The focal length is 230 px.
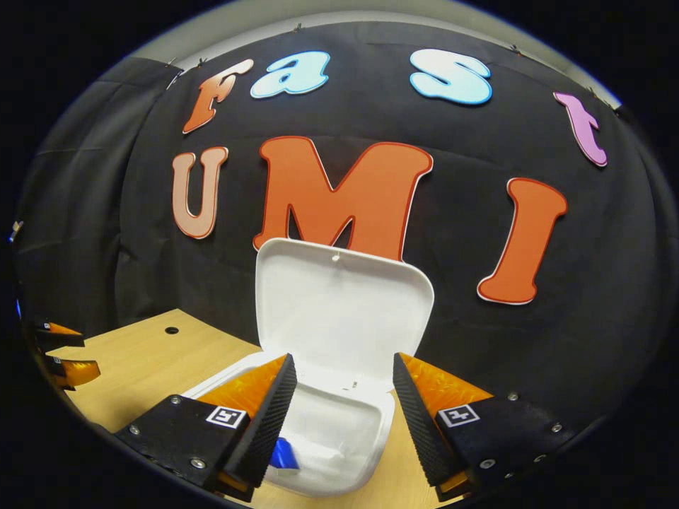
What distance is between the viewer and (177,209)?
1.915ft

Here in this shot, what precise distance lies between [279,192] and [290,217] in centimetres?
6.6

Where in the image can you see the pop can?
(283, 456)

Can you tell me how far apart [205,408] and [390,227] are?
0.399 metres

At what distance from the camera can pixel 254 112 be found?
0.420m

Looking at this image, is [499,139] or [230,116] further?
[230,116]

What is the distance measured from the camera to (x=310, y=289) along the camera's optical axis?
0.755ft

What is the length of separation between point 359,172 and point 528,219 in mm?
349

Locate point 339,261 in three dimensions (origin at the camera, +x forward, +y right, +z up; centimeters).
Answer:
(21.0, 0.0, -0.7)

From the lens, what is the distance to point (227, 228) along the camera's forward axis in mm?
526

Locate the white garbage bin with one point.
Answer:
[376, 452]

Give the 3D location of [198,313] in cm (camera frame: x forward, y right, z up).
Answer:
(70.5, -53.3, -24.8)

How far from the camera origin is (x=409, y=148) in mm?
354

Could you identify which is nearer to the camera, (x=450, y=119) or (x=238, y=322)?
(x=450, y=119)

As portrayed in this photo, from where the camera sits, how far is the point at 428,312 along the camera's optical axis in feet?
0.621

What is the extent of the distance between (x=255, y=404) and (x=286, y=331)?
182mm

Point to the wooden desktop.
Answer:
(150, 361)

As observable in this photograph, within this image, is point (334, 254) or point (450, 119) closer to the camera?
point (334, 254)

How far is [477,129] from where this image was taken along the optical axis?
0.306 meters

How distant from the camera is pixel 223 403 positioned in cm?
7.5
